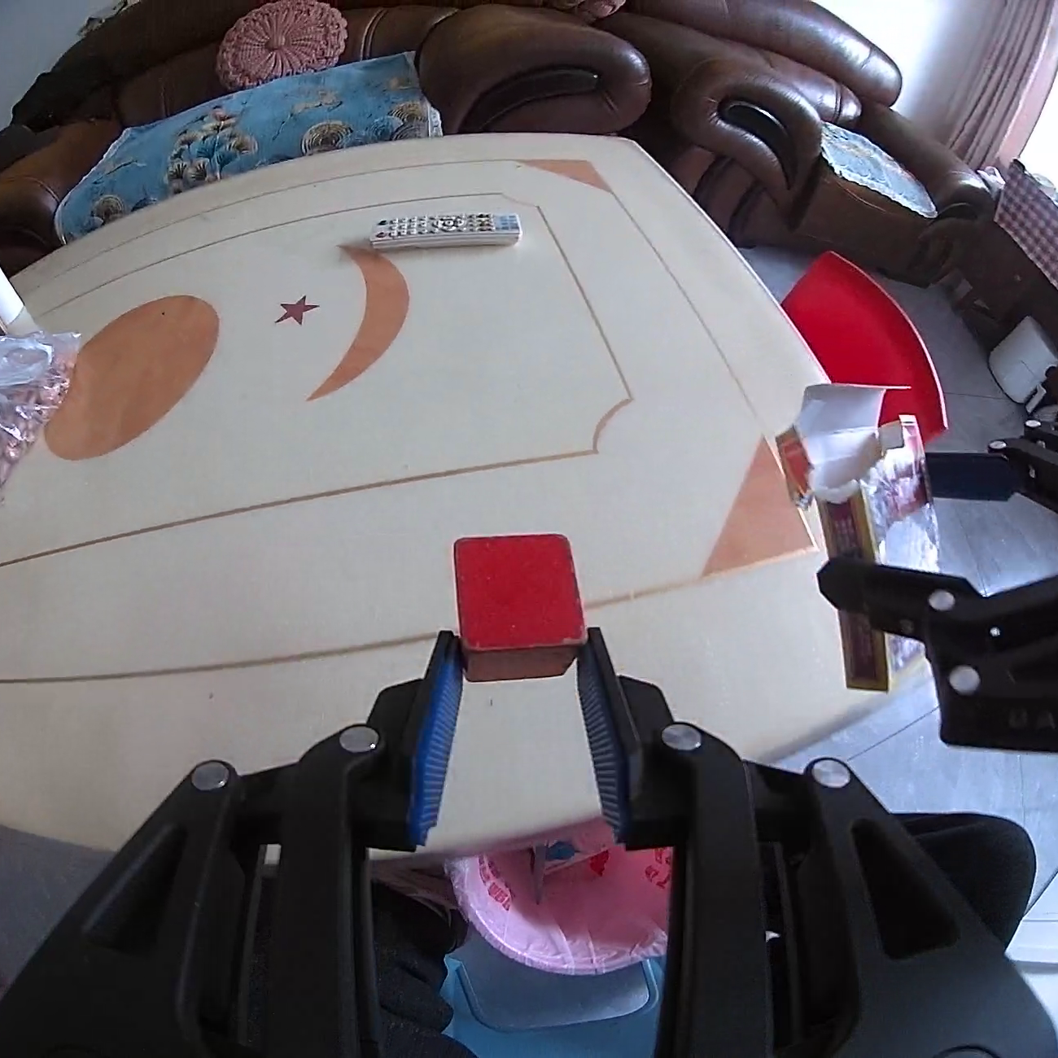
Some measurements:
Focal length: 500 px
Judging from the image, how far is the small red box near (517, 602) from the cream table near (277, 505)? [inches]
9.5 in
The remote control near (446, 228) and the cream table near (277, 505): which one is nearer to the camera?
the cream table
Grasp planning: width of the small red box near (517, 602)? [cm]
2.8 cm
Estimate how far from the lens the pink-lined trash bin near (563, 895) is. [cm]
51.3 cm
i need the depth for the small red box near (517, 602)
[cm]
11.5 cm
